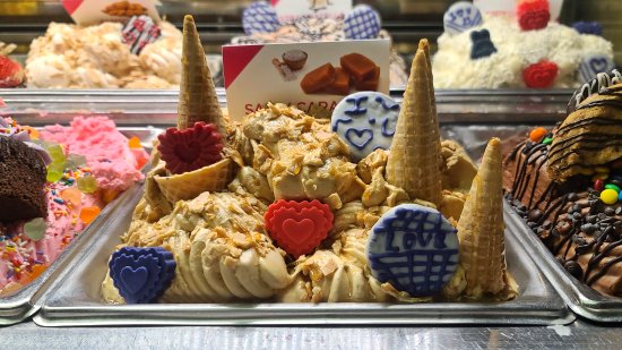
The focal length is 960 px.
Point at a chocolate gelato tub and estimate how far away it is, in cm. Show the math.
Pixel: (93, 309)
Edge pixels: (39, 300), (545, 282)
Size in the image = √((545 - 39)² + (300 - 282)²) = 506 px
Actual size ≈ 27.9 cm
Depth = focal length · actual size / size in the image = 960 · 27.9 / 506 = 52.9 cm
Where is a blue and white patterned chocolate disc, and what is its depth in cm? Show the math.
Pixel: (413, 249)
Edge pixels: (378, 221), (449, 279)
Size in the image = √((449 - 378)² + (279 - 221)²) = 92 px
Actual size ≈ 5.1 cm
Depth = focal length · actual size / size in the image = 960 · 5.1 / 92 = 53.2 cm
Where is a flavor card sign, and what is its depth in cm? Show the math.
Pixel: (302, 74)
Edge pixels: (225, 82), (388, 65)
Size in the image = √((388 - 225)² + (82 - 65)²) = 164 px
Actual size ≈ 11.2 cm
Depth = focal length · actual size / size in the image = 960 · 11.2 / 164 = 65.6 cm
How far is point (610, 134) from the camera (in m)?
0.63
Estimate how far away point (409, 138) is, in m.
0.55
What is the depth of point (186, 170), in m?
0.59
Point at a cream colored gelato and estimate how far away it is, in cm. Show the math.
Pixel: (295, 172)
Edge pixels: (132, 220), (499, 189)
Size in the image = √((499 - 132)² + (220 - 189)²) = 368 px
Actual size ≈ 21.8 cm
Depth = focal length · actual size / size in the image = 960 · 21.8 / 368 = 56.9 cm
